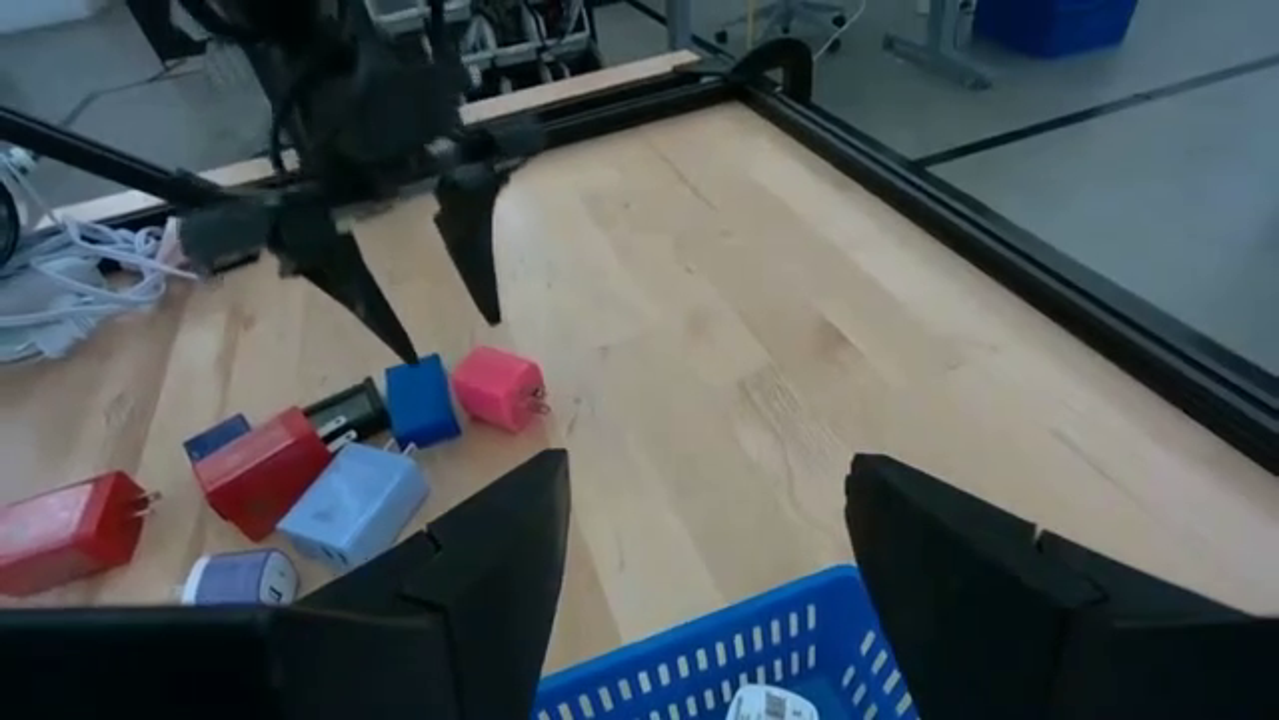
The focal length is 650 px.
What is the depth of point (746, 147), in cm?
59.1
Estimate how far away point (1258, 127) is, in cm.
207.6
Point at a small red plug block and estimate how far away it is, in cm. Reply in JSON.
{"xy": [68, 529], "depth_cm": 31.8}
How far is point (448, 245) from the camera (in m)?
0.35
